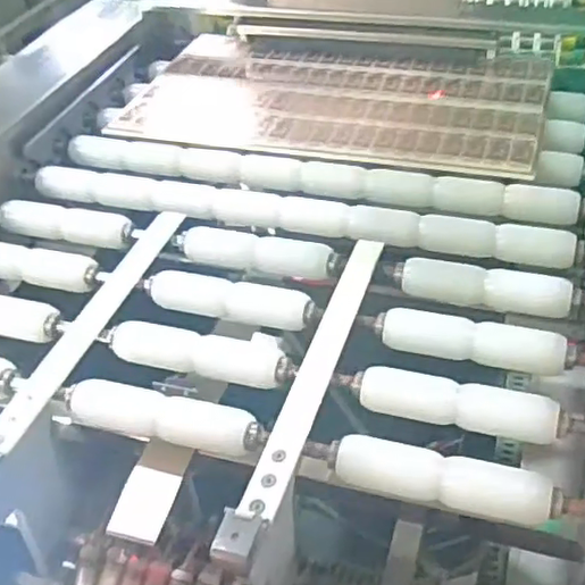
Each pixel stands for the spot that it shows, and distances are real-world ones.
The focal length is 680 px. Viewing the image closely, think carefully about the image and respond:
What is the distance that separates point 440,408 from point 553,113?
0.548 meters

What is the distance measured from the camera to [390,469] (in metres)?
0.581

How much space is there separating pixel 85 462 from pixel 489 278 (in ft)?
1.581

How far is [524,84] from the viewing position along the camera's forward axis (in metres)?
0.977

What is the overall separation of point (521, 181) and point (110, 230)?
542 mm

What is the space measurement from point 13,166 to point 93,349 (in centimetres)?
37.3

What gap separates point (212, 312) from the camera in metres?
0.766

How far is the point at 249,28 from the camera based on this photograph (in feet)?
3.917

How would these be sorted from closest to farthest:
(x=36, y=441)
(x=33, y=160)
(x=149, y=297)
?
(x=36, y=441) → (x=149, y=297) → (x=33, y=160)

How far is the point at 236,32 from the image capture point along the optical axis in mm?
1181

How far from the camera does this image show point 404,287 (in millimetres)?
746

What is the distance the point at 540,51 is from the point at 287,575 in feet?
2.986

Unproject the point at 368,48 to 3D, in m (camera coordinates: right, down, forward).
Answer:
(0.127, -0.401, 1.119)

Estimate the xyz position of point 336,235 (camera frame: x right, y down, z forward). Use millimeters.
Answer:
(56, -71, 850)

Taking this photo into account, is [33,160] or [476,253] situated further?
[33,160]

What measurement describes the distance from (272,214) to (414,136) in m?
0.233

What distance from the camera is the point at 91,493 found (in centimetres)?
78.4

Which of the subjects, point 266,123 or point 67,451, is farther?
point 266,123

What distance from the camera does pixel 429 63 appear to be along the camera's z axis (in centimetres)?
106.6

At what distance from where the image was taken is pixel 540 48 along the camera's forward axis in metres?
1.110

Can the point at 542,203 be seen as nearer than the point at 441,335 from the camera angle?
No

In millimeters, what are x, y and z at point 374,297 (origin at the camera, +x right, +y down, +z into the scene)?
(90, 5, 739)

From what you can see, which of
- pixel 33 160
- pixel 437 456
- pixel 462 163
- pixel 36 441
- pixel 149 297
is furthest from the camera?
pixel 33 160
